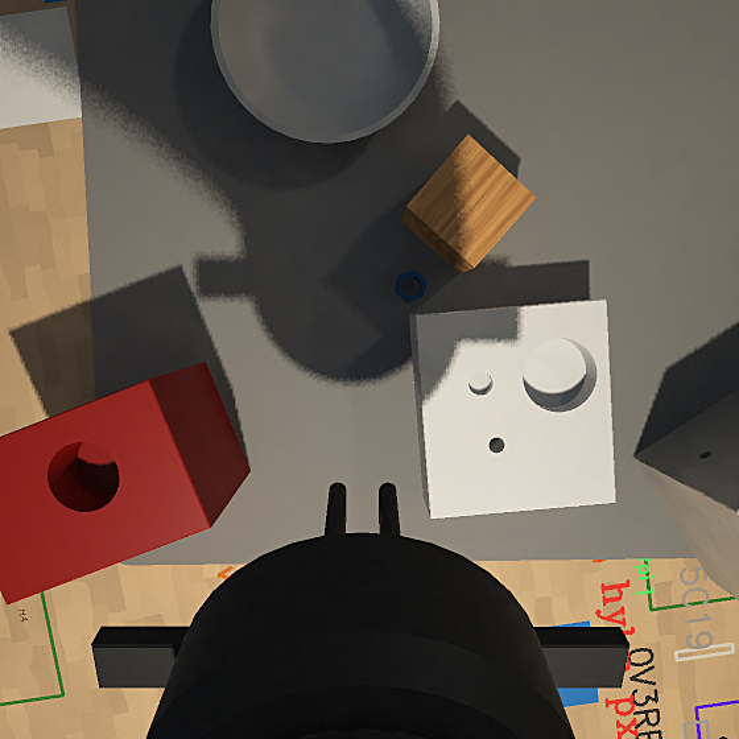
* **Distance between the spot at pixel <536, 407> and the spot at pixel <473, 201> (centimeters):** 8.8
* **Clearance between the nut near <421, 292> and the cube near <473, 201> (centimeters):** 1.3
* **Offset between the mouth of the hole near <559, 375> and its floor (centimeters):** 1.2
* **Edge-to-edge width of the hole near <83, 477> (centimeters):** 2.5
